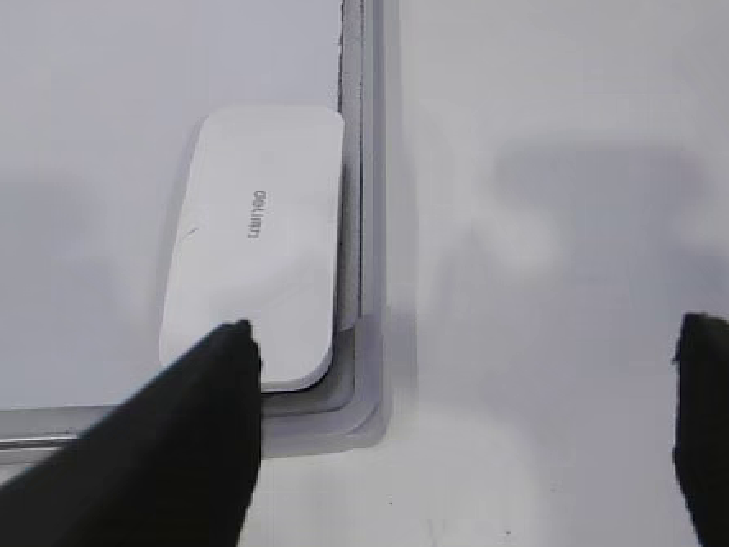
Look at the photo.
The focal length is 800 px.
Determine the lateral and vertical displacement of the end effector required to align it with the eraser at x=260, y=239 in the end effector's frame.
7.6 cm to the left, 6.7 cm down
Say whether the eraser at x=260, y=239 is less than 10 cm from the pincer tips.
No
